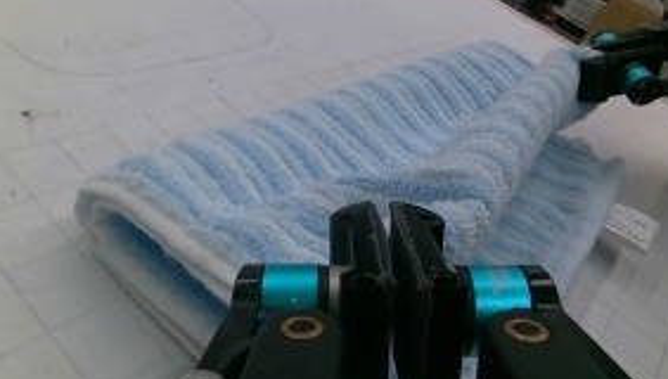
In this picture, how far from the camera is the point at (17, 76) in m? Number only. Answer: 0.209
the depth at the point at (406, 297) in m? Number only. Answer: 0.082
Camera distance of the point at (185, 46) in m? Number only. Answer: 0.271
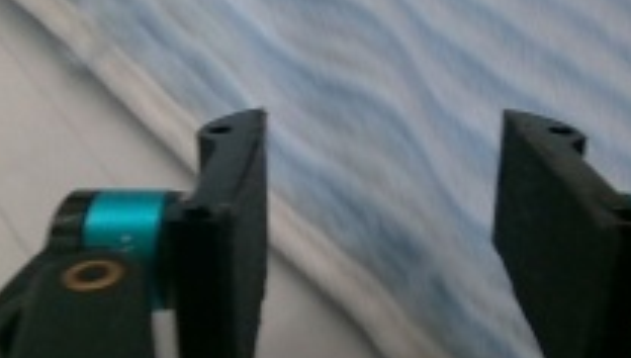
In this picture, how far from the camera is the point at (56, 247) in m? Number only. Answer: 0.076
the depth at the point at (56, 189) in m? Number only. Answer: 0.126
Camera distance of the point at (386, 125) in m? Number only. Answer: 0.147
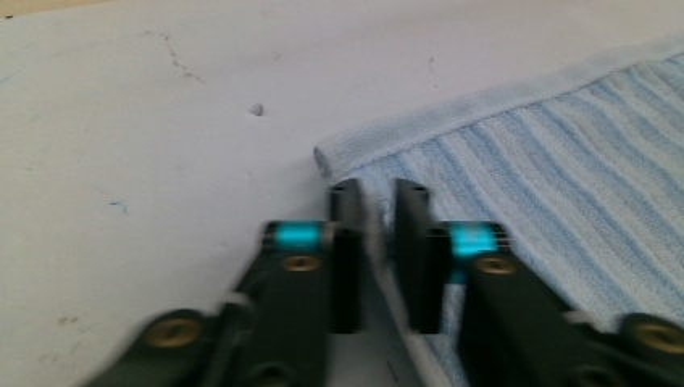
In this picture, how far from the camera is the point at (428, 303) in m? Number only. Answer: 0.076
the depth at the point at (460, 150) in m? Number only. Answer: 0.137
Camera distance of the point at (249, 203) in m? Number only. Answer: 0.117
